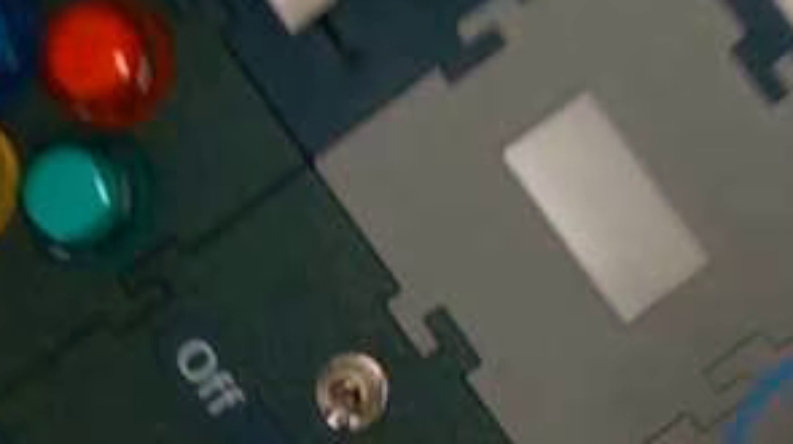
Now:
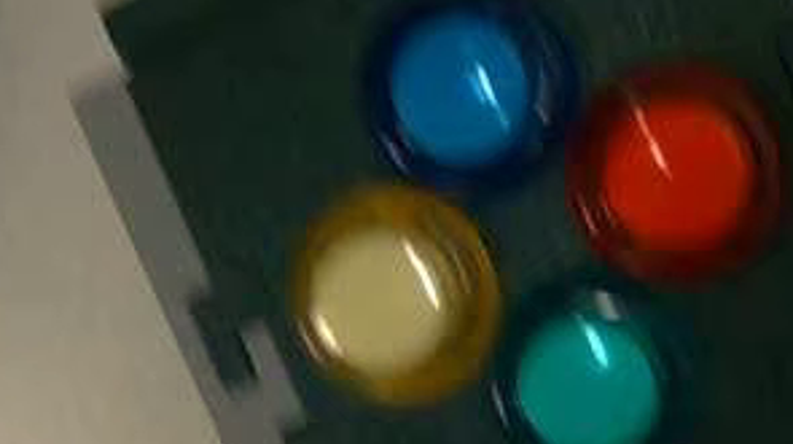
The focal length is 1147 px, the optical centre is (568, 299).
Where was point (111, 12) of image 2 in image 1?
out of view
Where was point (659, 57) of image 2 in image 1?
out of view
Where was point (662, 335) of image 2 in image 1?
[115, 155]
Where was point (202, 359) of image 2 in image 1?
out of view
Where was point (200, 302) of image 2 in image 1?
out of view
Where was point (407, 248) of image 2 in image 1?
out of view
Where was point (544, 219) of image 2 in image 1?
[35, 107]
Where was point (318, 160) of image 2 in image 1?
out of view
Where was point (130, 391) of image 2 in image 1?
out of view
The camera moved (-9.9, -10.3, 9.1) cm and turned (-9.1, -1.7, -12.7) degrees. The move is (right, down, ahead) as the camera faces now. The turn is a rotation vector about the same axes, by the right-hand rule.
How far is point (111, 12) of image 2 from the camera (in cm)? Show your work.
Same point in image 1: out of view, so can't triangulate
Depth ~ 17.9 cm
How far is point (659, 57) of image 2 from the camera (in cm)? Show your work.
Same point in image 1: out of view, so can't triangulate
Depth ~ 16.9 cm
